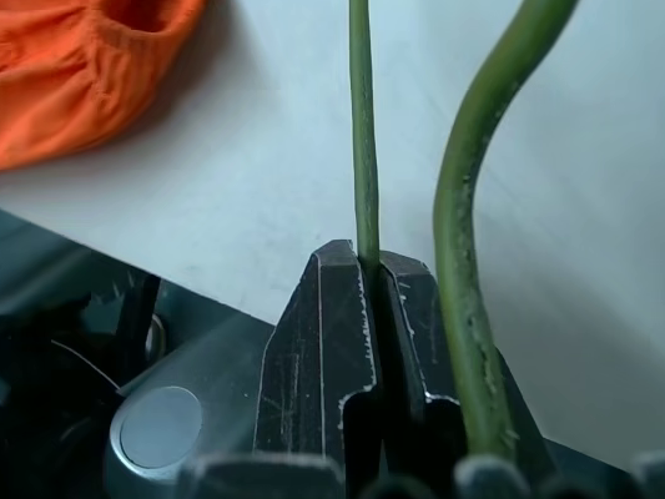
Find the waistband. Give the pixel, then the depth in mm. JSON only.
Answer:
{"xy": [45, 31], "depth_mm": 171}

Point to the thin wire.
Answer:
[362, 117]

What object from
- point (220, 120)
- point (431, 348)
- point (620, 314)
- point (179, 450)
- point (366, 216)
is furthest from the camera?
point (179, 450)

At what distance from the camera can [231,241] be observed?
0.155 m

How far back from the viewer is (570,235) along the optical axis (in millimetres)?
122

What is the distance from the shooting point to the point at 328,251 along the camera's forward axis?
8.2 cm

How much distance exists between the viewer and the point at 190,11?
0.505 ft

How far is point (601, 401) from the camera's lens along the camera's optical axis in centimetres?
11.9

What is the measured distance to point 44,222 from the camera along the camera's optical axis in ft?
0.601

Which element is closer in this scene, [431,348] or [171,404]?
[431,348]

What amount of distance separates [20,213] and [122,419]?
160 mm

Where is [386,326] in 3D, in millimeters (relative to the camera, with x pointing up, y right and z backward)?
(-11, 8, -71)

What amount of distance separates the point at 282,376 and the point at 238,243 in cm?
9.5

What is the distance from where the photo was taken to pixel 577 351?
121 millimetres

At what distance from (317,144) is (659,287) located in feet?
0.309

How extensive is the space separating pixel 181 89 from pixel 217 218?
4.5 centimetres

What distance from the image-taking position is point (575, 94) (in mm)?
120

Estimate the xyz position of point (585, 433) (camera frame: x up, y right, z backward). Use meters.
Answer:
(-0.044, 0.061, -0.120)
